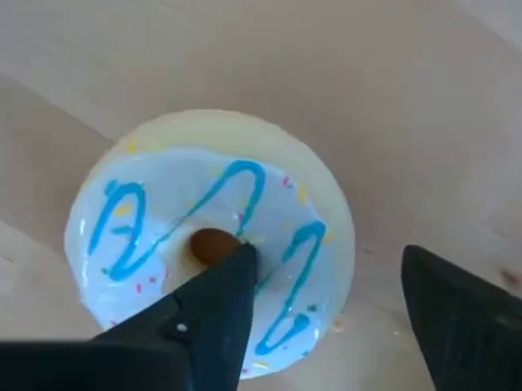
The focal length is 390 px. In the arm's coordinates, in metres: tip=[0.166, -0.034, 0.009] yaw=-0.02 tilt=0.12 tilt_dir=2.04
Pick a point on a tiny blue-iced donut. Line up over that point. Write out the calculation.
Tiny blue-iced donut: pixel (209, 169)
Going straight down, the gripper lands at: (335, 270)
Error right in the image ≈ -0.032 m
Error up in the image ≈ 0.029 m
Image right, in the arm's axes = (cos(yaw), sin(yaw)) = (cos(-0.02), sin(-0.02)) = (1.000, -0.020)
Image up, in the arm's axes = (-sin(yaw), cos(yaw)) = (0.020, 1.000)
Move = error right × image right + error up × image up = -0.032 × (1.000, -0.020) + 0.029 × (0.020, 1.000) = (-0.031, 0.030) m
Target = tip + move = (0.166, -0.034) + (-0.031, 0.030) = (0.135, -0.004) m
Distance to move = √((-0.031)² + 0.030²) = 0.043 m
Lined up before moving (within 0.02 m)? 0.043 ≥ 0.02, so no
